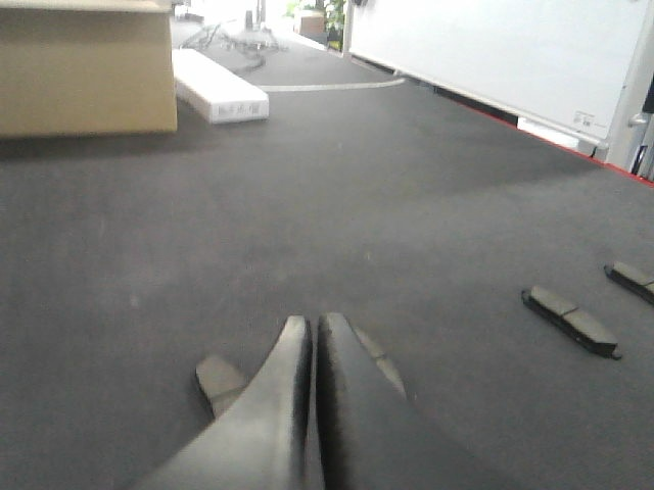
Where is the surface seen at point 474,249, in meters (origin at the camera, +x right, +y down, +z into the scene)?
(0.212, 0.035, 0.664)

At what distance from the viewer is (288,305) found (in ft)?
1.737

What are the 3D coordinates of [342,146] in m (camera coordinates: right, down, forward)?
(0.058, -0.154, 1.005)

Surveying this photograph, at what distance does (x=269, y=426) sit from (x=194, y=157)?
0.859 meters

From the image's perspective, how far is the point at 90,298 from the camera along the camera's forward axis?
52.2 centimetres

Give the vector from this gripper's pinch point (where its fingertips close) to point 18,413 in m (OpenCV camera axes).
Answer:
(-0.227, 0.117, 0.270)

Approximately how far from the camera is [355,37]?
193.6 centimetres

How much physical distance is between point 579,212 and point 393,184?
0.289 m

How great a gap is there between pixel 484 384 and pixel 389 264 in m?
0.199

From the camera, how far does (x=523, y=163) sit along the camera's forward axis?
0.976 metres

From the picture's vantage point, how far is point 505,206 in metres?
0.790

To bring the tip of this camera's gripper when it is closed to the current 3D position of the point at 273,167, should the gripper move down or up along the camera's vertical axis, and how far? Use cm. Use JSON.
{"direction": "up", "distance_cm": 12.7}

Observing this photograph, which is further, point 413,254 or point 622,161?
point 622,161

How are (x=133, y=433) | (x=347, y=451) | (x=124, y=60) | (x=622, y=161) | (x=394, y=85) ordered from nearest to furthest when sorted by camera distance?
(x=347, y=451)
(x=133, y=433)
(x=124, y=60)
(x=622, y=161)
(x=394, y=85)

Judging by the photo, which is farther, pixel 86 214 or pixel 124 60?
pixel 124 60

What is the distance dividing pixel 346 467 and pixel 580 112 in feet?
3.878

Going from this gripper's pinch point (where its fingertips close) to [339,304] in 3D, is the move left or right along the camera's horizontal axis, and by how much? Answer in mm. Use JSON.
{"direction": "right", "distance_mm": 28}

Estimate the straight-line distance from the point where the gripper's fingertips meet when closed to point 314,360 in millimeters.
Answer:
131

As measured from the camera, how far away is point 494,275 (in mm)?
610

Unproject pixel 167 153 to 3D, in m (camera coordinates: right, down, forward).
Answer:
(-0.263, -0.125, 0.907)

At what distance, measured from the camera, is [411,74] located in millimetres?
1622

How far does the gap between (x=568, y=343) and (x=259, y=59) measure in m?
1.529

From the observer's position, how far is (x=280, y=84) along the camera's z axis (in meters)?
1.474

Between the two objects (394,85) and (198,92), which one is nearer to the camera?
(198,92)

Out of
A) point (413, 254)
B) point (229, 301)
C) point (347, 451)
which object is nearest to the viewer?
point (347, 451)

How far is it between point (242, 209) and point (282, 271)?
6.66 inches

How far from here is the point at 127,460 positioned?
1.187 ft
